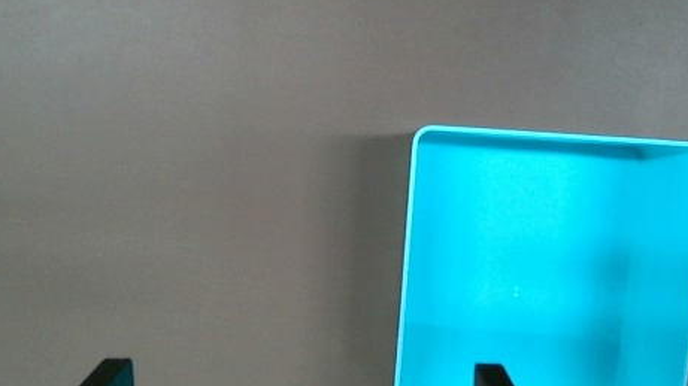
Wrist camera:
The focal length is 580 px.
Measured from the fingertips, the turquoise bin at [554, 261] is 17.4 inches away.
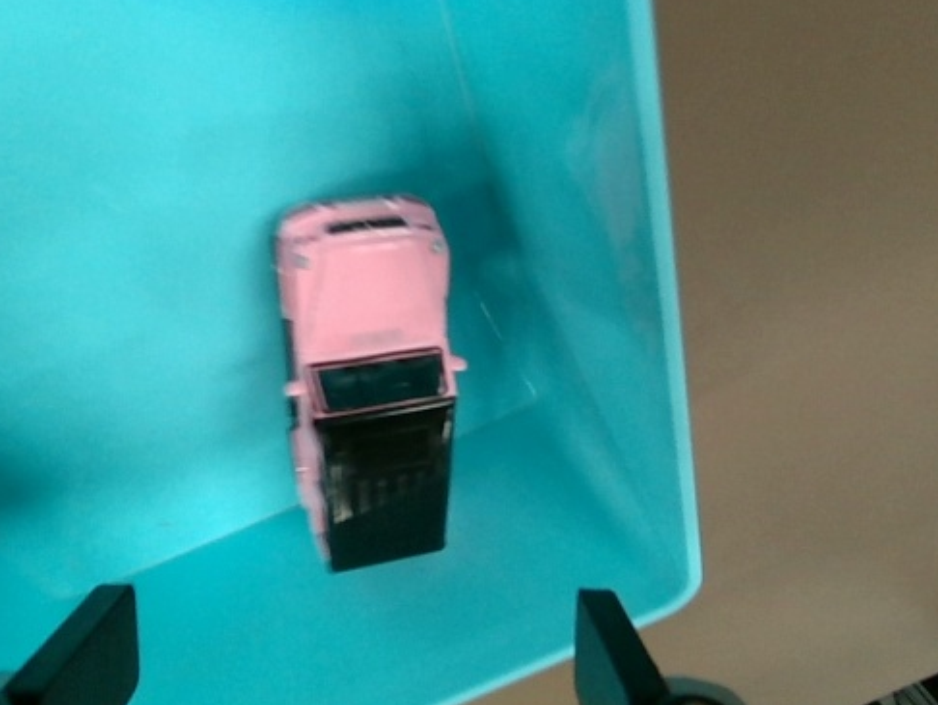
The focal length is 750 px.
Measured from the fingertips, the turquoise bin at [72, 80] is 5.9 inches away.
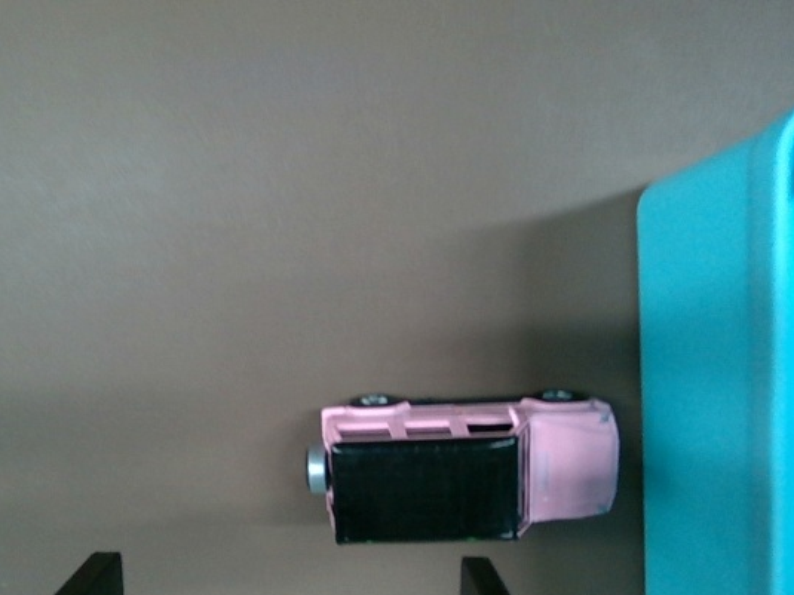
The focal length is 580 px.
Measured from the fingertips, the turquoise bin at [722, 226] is 5.5 inches away.
